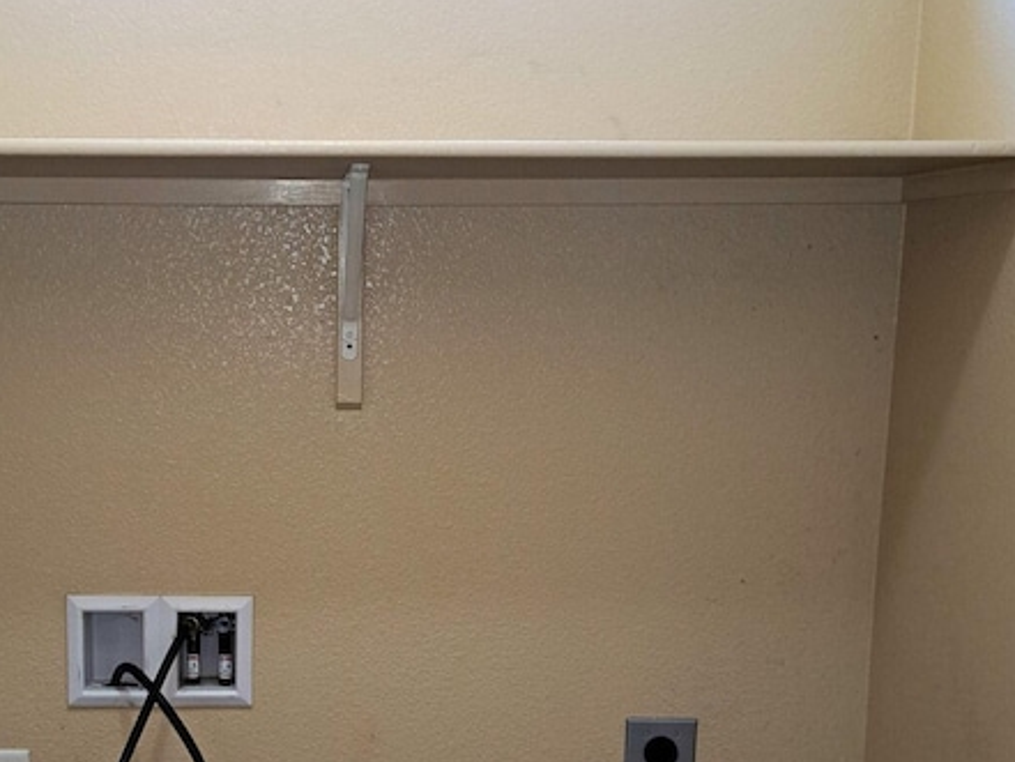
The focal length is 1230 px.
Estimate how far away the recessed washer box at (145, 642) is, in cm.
184.8
